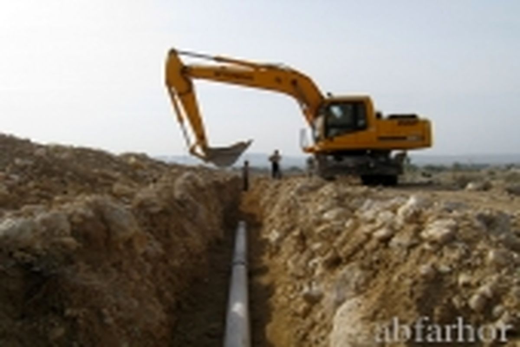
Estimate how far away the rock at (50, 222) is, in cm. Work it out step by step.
Edge pixels: (36, 222), (69, 222)
Real size ~ 36.3 cm
Apparent size = 69 - 36 = 33 px
Focal length ~ 590 px
Distance from the camera = focal length * real size / apparent size = 590 * 36.3 / 33 = 649.0 cm
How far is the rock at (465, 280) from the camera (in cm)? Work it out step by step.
Edge pixels: (457, 279), (471, 279)
Real size ~ 13.0 cm
Apparent size = 471 - 457 = 14 px
Distance from the camera = focal length * real size / apparent size = 590 * 13.0 / 14 = 547.9 cm
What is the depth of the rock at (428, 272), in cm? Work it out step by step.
Edge pixels: (418, 271), (436, 271)
Real size ~ 17.7 cm
Apparent size = 436 - 418 = 18 px
Distance from the camera = focal length * real size / apparent size = 590 * 17.7 / 18 = 580.2 cm
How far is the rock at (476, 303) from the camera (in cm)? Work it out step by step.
Edge pixels: (482, 294), (472, 310)
Real size ~ 16.2 cm
Apparent size = sqrt((482 - 472)**2 + (310 - 294)**2) = 19 px
Distance from the camera = focal length * real size / apparent size = 590 * 16.2 / 19 = 503.1 cm
